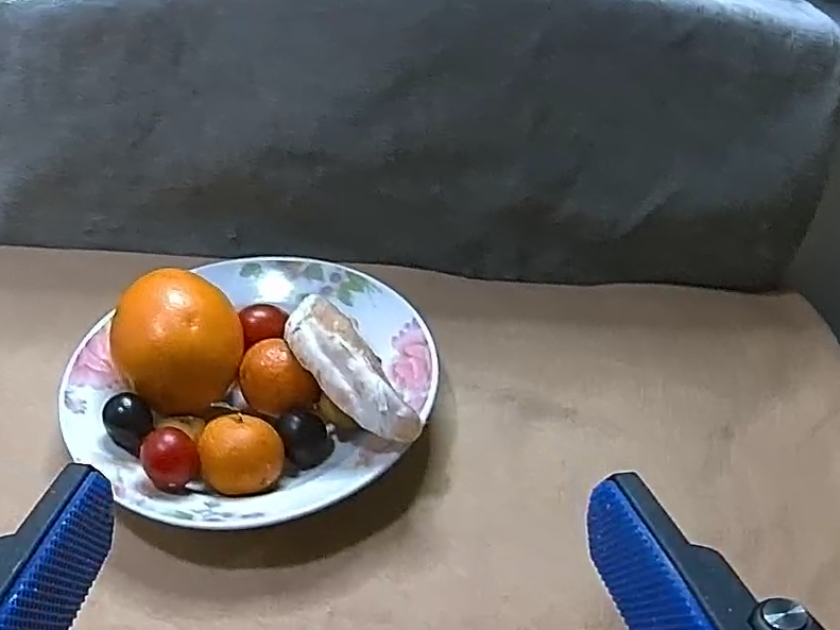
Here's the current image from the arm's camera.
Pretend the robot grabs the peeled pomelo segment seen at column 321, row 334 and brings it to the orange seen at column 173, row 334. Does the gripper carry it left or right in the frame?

left

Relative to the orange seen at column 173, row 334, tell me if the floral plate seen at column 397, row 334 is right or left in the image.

right

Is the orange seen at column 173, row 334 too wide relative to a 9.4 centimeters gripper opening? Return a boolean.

false

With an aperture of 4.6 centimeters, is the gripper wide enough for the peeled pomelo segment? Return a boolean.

true

